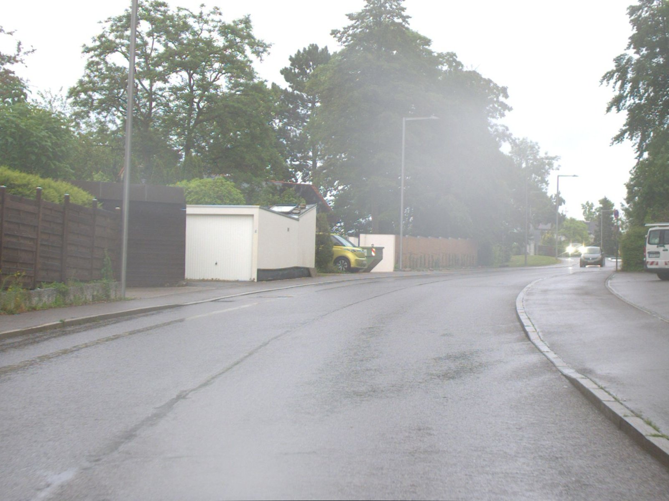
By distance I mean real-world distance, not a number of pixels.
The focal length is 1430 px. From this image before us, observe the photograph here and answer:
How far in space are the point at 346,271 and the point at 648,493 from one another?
51.9 m

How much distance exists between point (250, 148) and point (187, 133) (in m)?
4.60

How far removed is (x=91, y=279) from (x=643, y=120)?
143 feet

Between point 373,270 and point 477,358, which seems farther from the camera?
point 373,270

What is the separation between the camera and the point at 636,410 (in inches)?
471

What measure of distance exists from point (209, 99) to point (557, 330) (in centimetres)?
5714

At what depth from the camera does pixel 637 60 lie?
68839mm

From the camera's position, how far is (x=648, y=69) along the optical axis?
68.0m

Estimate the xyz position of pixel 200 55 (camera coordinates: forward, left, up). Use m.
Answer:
(75.04, 7.03, 10.18)

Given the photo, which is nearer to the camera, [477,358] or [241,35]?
[477,358]

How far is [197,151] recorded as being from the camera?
3032 inches

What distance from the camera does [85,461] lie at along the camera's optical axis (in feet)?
31.5

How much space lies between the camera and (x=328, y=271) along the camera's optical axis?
57413mm

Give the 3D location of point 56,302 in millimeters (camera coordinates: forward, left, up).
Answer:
(27279, 5290, -994)

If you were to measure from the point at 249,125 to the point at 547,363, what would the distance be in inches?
2300

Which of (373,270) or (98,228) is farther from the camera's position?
(373,270)

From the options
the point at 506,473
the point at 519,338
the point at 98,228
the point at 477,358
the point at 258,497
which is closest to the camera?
the point at 258,497

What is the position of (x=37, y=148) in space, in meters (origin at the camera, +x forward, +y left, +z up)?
(62.24, 12.93, 4.44)

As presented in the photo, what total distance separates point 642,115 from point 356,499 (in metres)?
61.1

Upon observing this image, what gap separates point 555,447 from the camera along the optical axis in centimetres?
1055

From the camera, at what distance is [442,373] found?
1587 cm

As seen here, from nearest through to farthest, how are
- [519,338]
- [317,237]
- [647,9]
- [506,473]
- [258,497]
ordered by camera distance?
[258,497]
[506,473]
[519,338]
[317,237]
[647,9]

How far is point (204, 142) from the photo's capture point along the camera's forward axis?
76.7 m
